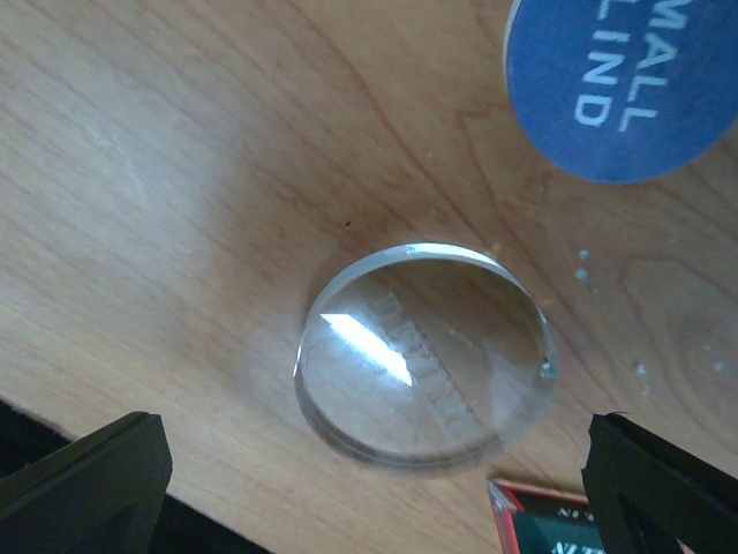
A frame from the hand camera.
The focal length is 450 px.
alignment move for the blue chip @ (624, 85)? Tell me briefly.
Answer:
4.5 cm right and 6.8 cm up, roughly.
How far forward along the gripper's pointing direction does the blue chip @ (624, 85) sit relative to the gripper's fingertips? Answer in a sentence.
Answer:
The blue chip @ (624, 85) is 1.8 cm ahead.
